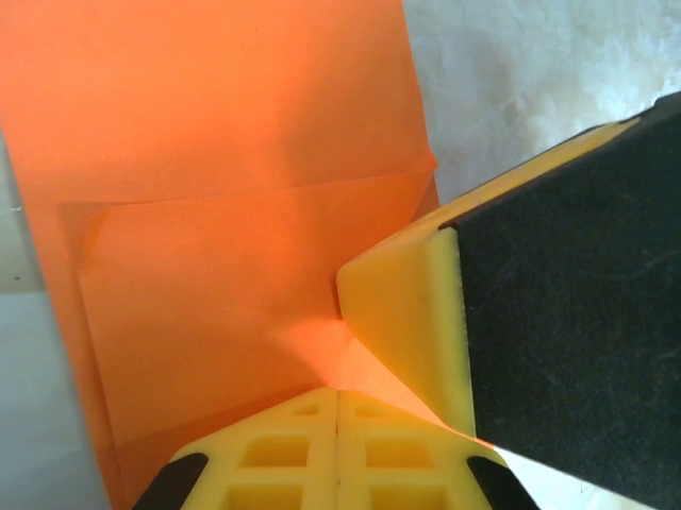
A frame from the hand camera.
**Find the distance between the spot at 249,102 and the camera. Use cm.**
Looks like 8.7 cm.

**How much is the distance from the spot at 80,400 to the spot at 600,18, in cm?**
Looks like 23.4 cm.

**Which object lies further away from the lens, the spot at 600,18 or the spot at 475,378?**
The spot at 600,18 is the more distant one.

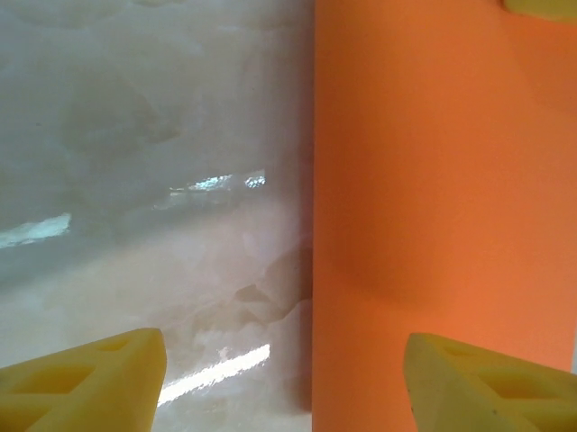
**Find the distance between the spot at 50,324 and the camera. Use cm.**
Looks like 11.8 cm.

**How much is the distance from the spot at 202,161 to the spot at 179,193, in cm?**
Looks like 1.5 cm.

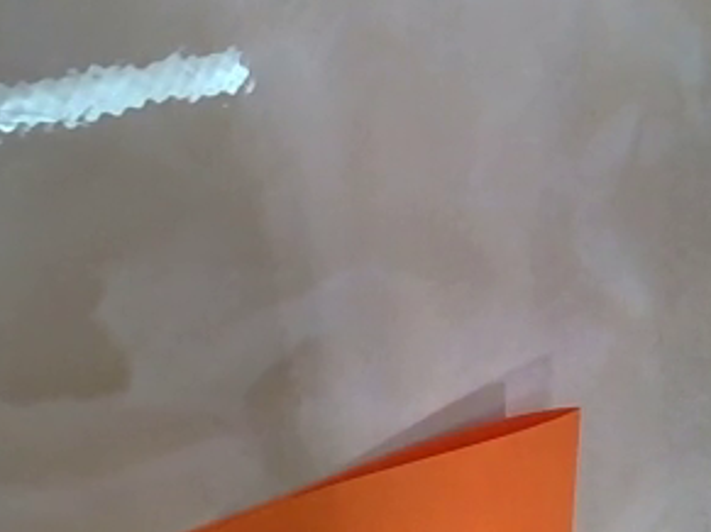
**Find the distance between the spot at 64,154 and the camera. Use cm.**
Looks like 6.8 cm.

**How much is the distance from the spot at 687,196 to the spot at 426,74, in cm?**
Looks like 4.7 cm.

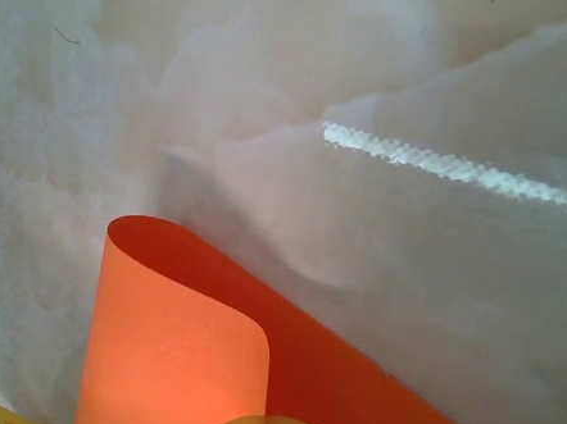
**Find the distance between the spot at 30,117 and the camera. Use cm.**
Looks like 15.5 cm.

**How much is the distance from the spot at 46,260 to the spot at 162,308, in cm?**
Looks like 7.7 cm.

